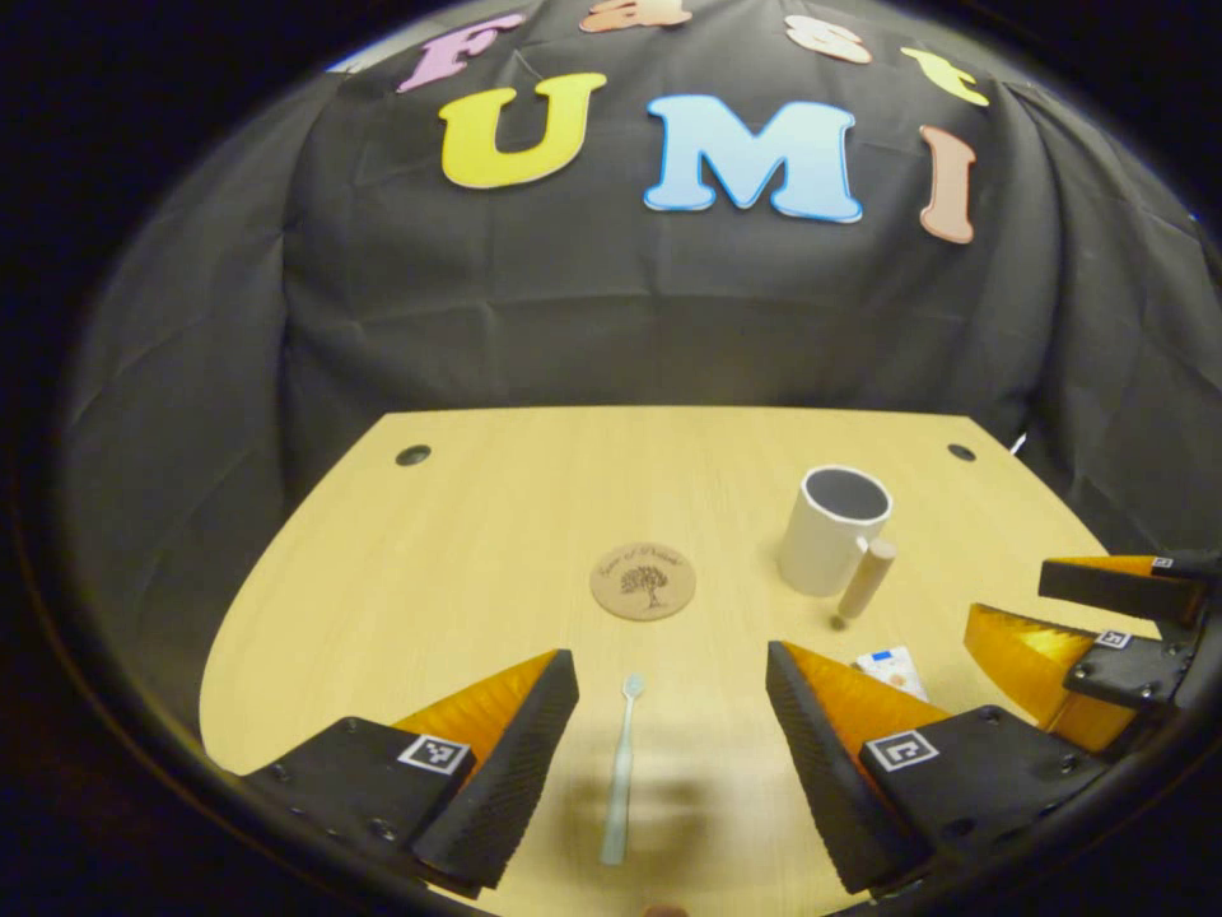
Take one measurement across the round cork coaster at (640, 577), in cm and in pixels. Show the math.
True span ≈ 9.3 cm
Edge pixels: (591, 582), (694, 582)
Span in pixels = 694 - 591 = 103 px
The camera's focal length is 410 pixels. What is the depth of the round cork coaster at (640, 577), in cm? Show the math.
Depth = focal length * true span / span in pixels = 410 * 9.3 / 103 = 37.0 cm
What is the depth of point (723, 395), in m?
0.819
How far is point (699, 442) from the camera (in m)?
0.585
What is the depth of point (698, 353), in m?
0.766
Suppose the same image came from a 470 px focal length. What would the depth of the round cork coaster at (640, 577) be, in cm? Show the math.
Depth = focal length * true span / span in pixels = 470 * 9.3 / 103 = 42.4 cm
